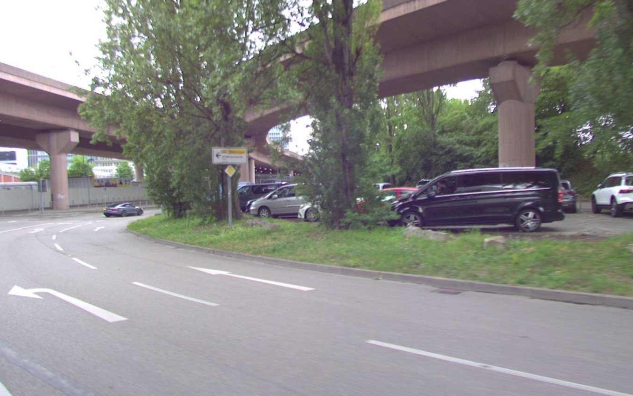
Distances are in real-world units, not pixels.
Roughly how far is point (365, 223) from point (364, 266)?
439cm

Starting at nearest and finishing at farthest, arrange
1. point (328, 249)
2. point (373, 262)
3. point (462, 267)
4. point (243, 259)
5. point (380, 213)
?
point (462, 267) < point (373, 262) < point (328, 249) < point (243, 259) < point (380, 213)

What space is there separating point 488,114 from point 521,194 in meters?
37.0

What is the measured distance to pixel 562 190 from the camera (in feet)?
44.3

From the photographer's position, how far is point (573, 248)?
33.1ft

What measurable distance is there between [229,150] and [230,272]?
10185 millimetres

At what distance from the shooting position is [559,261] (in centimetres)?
906

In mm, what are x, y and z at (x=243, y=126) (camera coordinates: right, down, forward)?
(-3253, -3097, 20777)

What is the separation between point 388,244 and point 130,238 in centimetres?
1473

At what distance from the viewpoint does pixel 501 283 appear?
26.3ft

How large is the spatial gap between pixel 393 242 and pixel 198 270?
5025 mm

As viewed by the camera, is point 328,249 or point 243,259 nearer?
point 328,249

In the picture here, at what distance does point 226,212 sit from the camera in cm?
2219

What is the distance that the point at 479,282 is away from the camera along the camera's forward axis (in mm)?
8254

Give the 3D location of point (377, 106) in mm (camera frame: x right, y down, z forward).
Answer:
(1868, -2702, 14183)

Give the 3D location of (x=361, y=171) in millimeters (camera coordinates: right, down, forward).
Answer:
(1429, -803, 14574)

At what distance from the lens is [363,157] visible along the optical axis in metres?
14.0

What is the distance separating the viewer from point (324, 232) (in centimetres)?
1485

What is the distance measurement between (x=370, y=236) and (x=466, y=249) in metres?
3.20

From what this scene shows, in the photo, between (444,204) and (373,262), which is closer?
(373,262)

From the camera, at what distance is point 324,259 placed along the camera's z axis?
37.3 feet

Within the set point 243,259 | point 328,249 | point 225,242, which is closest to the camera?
point 328,249

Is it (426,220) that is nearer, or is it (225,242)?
(426,220)
